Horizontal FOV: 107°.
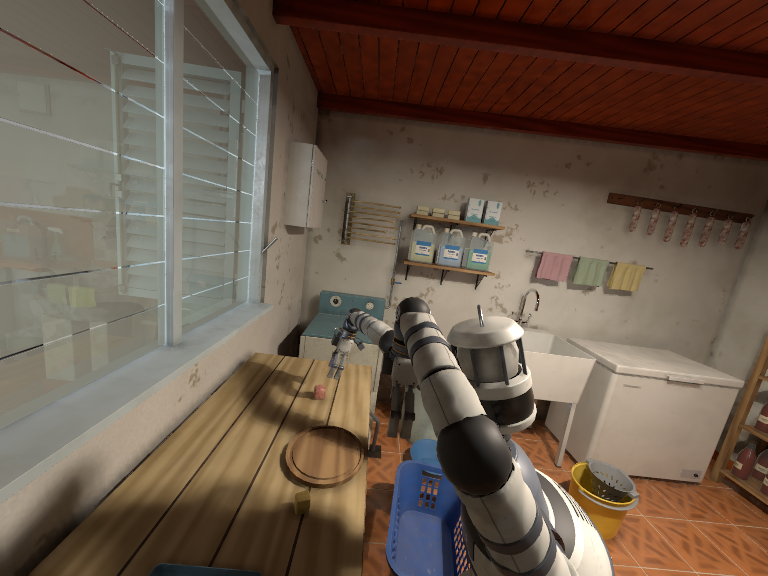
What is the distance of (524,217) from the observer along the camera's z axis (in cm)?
228.2

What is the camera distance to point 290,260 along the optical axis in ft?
6.28

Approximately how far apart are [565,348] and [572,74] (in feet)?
5.85

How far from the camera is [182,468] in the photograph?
75.3 centimetres

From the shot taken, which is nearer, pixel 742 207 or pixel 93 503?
pixel 93 503

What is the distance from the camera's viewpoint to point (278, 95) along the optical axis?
136.3cm

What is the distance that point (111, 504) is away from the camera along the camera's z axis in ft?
2.10

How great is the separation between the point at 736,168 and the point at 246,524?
3.77 meters

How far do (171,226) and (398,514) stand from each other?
1.64 meters

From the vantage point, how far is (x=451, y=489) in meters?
1.54

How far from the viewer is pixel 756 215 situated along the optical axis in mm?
2315

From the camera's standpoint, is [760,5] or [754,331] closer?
[760,5]

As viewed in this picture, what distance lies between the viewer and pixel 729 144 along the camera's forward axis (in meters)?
2.15

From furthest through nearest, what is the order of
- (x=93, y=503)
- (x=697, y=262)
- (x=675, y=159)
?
(x=697, y=262)
(x=675, y=159)
(x=93, y=503)

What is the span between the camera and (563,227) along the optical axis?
7.556ft

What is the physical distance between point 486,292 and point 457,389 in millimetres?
2161

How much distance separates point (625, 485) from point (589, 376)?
26.26 inches

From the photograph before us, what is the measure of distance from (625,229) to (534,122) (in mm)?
1154

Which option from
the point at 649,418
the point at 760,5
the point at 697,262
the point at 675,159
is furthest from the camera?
the point at 697,262

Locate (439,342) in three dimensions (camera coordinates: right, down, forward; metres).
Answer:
(0.088, 0.086, 0.450)

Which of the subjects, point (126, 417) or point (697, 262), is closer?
point (126, 417)

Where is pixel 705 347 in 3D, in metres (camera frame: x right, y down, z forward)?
(2.853, 0.528, 2.528)

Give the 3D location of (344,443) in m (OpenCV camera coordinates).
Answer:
(-0.124, 0.489, 0.896)
